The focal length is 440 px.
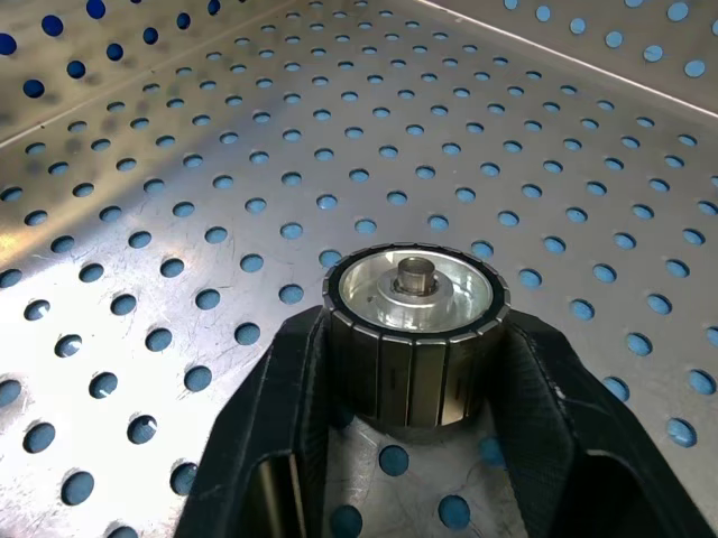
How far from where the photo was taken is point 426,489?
90 millimetres

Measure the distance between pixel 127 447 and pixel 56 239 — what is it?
75 millimetres

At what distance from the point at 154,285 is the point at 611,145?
0.558ft

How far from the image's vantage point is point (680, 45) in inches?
6.75

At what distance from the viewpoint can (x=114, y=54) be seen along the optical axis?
18.1cm

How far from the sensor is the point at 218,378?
0.348ft

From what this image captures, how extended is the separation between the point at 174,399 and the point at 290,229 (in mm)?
60

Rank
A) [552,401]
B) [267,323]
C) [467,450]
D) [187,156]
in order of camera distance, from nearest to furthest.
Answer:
[552,401] < [467,450] < [267,323] < [187,156]

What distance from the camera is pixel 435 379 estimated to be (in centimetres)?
8.0

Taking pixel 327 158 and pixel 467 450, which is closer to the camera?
pixel 467 450

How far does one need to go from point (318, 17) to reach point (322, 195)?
0.424 feet

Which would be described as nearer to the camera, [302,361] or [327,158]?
[302,361]

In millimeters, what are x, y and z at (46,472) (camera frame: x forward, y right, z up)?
(92, -65, -43)

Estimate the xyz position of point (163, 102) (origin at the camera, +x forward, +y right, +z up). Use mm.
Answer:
(179, -79, 69)

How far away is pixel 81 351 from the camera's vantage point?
11.0 cm

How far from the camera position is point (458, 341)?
0.08 m

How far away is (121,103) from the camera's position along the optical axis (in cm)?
18.0

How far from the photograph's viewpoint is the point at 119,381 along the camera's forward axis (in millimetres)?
105

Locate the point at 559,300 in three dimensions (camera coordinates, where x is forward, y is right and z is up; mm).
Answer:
(123, 57, -9)

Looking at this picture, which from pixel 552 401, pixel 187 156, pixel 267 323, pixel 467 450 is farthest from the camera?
pixel 187 156

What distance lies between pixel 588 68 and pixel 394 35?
0.300 ft
